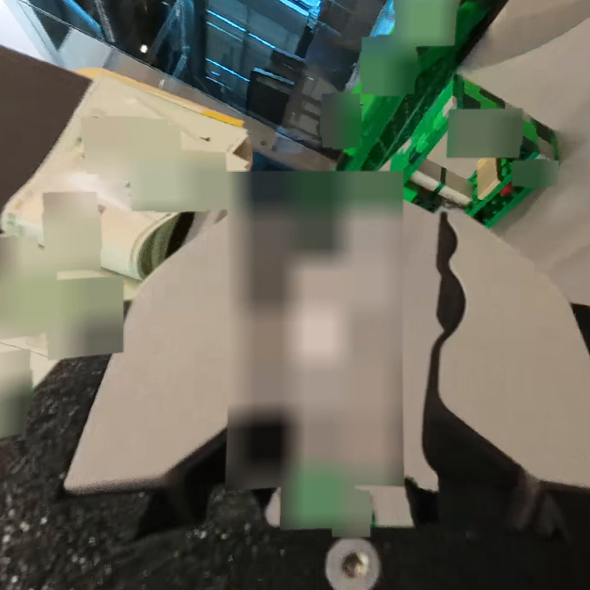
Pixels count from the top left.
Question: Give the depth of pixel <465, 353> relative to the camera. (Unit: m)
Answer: 0.079m

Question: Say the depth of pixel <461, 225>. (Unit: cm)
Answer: 11.1cm

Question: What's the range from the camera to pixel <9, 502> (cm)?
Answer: 6.7cm

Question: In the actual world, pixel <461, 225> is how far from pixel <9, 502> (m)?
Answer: 0.100m

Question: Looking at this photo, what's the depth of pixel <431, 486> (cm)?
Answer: 21.9cm

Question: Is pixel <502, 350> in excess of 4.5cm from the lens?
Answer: yes

